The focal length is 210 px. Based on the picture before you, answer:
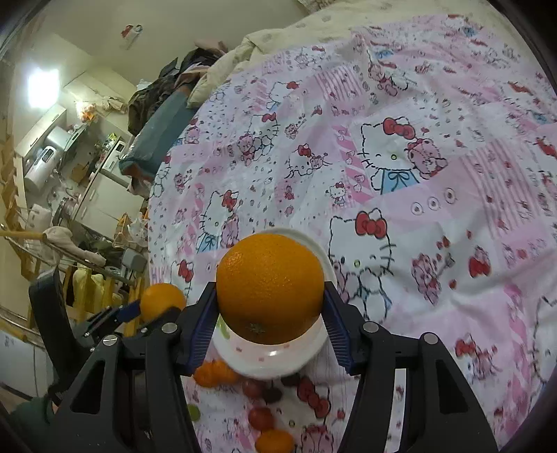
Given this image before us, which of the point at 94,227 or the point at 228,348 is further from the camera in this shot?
the point at 94,227

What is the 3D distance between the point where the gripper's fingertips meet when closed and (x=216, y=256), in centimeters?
24.6

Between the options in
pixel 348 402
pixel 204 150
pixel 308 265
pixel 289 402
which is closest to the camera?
pixel 308 265

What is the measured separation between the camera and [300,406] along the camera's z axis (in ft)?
0.60

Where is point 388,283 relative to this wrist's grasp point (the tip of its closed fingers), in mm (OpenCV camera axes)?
(119, 16, 61)

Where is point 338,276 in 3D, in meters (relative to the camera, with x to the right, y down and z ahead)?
(0.077, 0.050, 0.232)

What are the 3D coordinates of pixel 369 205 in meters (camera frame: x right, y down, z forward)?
(0.119, -0.032, 0.238)

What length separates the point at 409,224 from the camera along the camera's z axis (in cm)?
19.4

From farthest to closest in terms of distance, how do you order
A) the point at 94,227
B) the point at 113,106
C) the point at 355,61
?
the point at 113,106 → the point at 94,227 → the point at 355,61

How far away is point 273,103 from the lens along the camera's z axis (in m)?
0.44

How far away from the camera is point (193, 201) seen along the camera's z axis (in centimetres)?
45.4

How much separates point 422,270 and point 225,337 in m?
0.26

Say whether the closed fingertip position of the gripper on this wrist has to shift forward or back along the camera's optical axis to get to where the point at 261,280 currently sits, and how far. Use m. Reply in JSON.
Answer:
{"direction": "back", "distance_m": 0.033}

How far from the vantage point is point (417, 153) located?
21.0 cm

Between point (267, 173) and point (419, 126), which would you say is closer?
point (419, 126)

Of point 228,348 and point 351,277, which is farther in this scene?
point 228,348

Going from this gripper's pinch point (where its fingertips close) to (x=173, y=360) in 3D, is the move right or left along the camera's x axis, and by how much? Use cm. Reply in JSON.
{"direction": "left", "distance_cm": 3.6}

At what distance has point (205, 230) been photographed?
40.4cm

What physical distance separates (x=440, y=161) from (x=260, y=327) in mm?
254

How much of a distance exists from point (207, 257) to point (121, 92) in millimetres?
3362

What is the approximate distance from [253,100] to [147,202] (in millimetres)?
2419

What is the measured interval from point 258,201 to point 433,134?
28.8cm

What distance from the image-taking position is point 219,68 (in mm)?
674

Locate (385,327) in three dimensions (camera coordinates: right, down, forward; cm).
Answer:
(11.5, 9.4, 17.6)

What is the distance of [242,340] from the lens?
0.876ft

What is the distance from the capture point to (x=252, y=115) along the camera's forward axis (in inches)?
17.36

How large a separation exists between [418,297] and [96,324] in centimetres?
34.3
